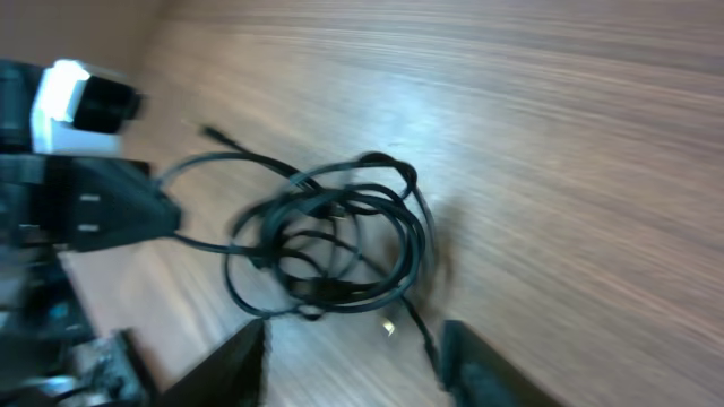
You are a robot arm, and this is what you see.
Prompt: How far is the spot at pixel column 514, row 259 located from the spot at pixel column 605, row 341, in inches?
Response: approx. 2.8 inches

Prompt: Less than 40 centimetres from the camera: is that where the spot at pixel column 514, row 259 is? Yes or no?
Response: yes

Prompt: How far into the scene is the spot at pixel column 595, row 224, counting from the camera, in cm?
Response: approx. 24.2 centimetres

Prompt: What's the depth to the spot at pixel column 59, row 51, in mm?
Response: approx. 647 millimetres

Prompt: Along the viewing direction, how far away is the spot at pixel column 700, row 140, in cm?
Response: approx. 22.2 centimetres

